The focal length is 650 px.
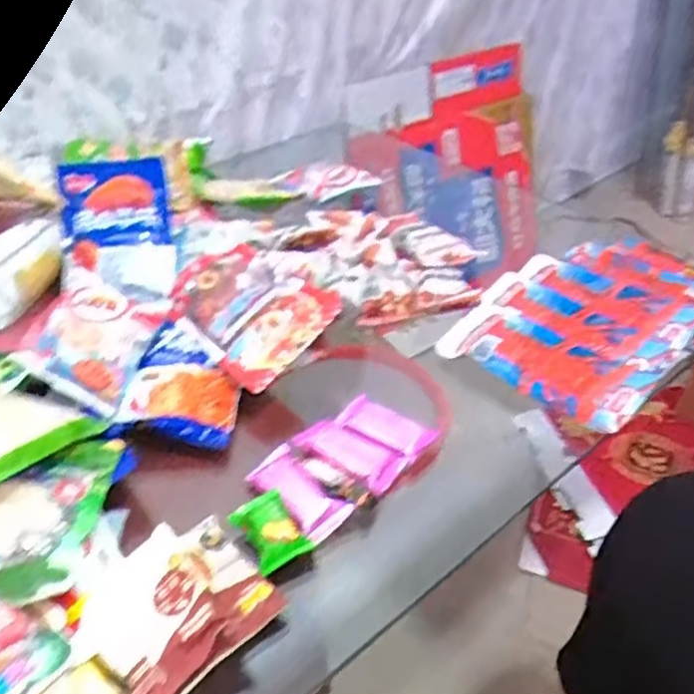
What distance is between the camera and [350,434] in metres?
0.588

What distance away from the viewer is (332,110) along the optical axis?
1.169m

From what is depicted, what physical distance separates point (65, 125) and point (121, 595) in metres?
0.709

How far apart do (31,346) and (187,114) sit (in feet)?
1.795

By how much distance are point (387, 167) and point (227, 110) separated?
361 millimetres

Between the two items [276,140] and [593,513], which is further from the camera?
[276,140]

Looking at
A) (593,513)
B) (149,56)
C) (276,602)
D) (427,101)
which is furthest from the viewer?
(427,101)

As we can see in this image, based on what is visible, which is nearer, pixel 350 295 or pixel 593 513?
pixel 350 295

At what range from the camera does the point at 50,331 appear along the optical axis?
2.078ft

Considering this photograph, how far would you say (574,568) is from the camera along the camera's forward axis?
38.36 inches

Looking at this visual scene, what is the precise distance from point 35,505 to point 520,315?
19.30 inches

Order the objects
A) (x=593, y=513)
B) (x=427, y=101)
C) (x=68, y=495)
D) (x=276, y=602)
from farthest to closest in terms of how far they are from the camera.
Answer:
(x=427, y=101)
(x=593, y=513)
(x=68, y=495)
(x=276, y=602)

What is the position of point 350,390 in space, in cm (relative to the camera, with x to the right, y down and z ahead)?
(0.5, 5.6, 84.5)

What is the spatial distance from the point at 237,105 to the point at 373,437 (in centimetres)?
70.5

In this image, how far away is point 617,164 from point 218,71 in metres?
1.320

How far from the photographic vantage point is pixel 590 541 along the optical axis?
3.313 ft

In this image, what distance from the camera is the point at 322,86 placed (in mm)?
1138

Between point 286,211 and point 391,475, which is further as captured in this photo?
point 286,211

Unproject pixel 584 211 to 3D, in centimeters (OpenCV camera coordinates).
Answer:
(74.8, -42.5, 205.2)

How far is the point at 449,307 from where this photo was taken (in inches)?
27.68

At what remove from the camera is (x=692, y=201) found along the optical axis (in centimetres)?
175.7

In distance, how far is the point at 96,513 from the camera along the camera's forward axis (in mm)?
502

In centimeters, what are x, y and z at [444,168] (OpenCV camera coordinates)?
(20.4, -37.5, 136.9)
